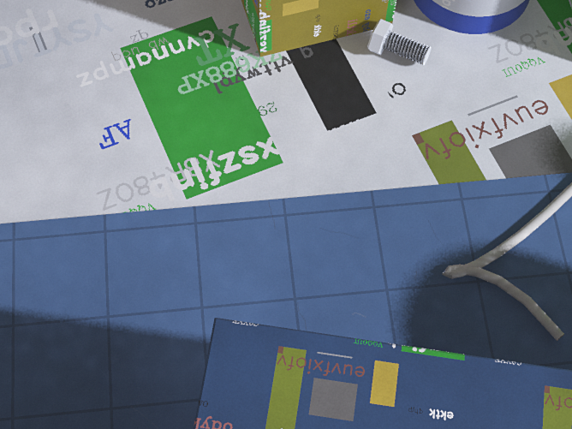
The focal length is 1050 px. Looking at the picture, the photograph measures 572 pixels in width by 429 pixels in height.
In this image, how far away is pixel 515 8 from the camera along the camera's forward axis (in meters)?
0.517

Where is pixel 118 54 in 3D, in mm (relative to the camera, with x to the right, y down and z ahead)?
(-83, -79, 519)

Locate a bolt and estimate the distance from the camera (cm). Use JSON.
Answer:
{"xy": [396, 43], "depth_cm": 51.1}

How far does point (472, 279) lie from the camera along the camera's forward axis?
0.469 metres

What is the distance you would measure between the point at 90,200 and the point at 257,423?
0.552ft

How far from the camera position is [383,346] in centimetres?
37.1

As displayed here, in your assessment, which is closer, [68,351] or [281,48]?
[68,351]

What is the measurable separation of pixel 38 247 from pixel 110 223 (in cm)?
3.3

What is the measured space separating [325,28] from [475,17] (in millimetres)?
74

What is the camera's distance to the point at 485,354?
454 millimetres

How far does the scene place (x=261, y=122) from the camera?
504 mm

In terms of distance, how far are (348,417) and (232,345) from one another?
0.048 metres

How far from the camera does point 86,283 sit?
466 millimetres

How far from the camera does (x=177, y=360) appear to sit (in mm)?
452

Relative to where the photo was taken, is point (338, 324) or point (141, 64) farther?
point (141, 64)

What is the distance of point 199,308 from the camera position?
0.462 m

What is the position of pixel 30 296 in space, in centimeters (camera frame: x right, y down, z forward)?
(-11.3, 3.6, 46.3)
